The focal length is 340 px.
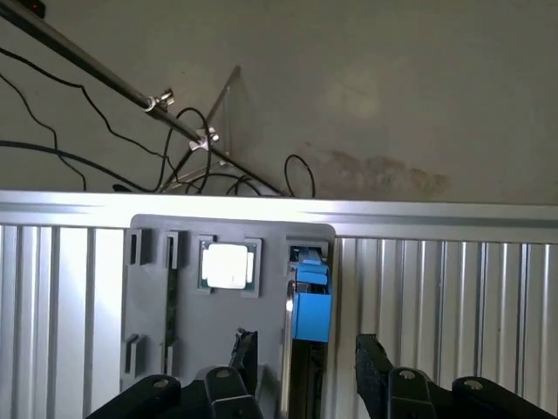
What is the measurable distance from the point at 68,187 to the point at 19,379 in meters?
1.035

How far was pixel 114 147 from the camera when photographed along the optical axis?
1223 millimetres

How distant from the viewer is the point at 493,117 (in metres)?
1.155

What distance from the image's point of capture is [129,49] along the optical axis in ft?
4.014

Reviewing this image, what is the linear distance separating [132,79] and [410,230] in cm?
120.2

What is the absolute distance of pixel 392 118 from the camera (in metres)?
1.173

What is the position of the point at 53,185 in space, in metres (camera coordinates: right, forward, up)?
(-0.820, 1.239, 0.102)

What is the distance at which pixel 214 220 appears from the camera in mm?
343

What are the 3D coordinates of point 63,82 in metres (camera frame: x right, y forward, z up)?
(-0.784, 1.237, 0.477)

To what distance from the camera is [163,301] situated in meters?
0.345

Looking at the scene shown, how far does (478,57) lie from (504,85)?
0.132 m

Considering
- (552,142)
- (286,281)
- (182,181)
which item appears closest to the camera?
(286,281)

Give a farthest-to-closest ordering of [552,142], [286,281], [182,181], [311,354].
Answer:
[552,142], [182,181], [286,281], [311,354]

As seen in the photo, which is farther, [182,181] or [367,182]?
[367,182]

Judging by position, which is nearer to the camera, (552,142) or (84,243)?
(84,243)

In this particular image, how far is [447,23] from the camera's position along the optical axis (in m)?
1.172

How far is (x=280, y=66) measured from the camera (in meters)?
1.191

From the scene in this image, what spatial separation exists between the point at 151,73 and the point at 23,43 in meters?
0.510

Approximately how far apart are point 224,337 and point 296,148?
3.004 ft

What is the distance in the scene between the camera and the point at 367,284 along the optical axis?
343 millimetres

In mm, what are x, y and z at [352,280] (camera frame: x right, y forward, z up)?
(74, 344, -67)

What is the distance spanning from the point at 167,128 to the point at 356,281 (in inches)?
41.71

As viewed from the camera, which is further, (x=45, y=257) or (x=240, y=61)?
(x=240, y=61)
